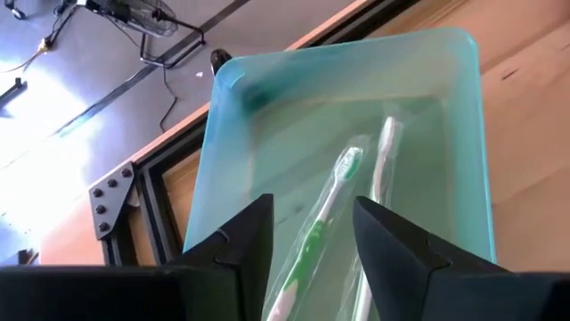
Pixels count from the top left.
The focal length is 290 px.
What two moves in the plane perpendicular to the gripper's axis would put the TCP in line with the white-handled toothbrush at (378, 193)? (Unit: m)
right 0.061 metres / down 0.043 metres
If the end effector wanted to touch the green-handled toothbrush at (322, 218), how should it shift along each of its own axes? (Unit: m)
right 0.018 metres / down 0.064 metres / forward 0.103 metres
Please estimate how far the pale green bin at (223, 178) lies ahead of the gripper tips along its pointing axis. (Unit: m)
around 0.141 metres
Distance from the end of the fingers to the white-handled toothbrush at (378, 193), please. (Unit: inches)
around 5.1 inches
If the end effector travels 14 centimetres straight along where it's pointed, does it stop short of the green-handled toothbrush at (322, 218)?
no
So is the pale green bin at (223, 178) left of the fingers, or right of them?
left
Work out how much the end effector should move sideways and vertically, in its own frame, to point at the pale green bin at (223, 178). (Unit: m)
left 0.068 metres / down 0.046 metres
